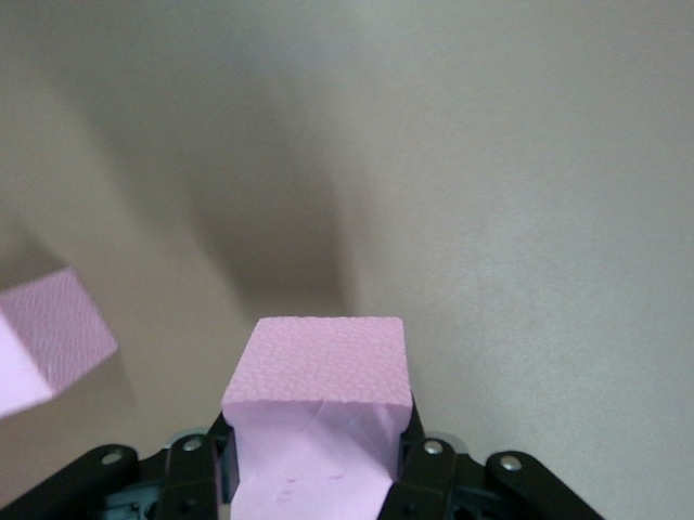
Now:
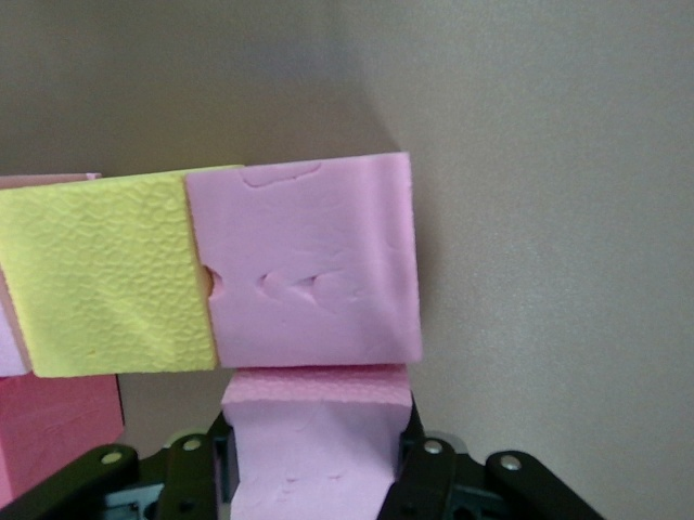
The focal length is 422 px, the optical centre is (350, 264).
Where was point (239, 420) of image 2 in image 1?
moved
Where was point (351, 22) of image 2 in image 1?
[7, 207]
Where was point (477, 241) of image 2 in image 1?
[133, 304]
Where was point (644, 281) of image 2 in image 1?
[233, 298]
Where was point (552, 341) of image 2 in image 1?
[205, 349]
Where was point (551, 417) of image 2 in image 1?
hidden
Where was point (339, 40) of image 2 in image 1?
[6, 219]
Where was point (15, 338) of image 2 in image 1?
out of view
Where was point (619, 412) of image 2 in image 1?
hidden
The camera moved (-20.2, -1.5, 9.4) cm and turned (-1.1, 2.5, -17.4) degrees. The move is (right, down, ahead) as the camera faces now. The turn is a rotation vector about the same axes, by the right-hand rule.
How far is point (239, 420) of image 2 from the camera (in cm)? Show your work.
Same point in image 1: it moved, so can't triangulate
Depth by eye ≈ 12.4 cm
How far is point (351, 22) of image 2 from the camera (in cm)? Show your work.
Same point in image 1: (7, 207)
Lens distortion: small
With the camera's turn undone = (7, 207) rotated by (1.1, -2.5, 17.4) degrees = (10, 89)
Disparity in x = 10 - 351 = -341 px
Pixels from centre = 10 - 350 = -340 px
Depth = (focal length × move right - pixels from centre × move ahead) / disparity = (422 × (-20.2) - (-340) × 9.4) / (-341) = (-8524.4 - (-3196)) / (-341) = -5328.4 / (-341) = 15.6 cm
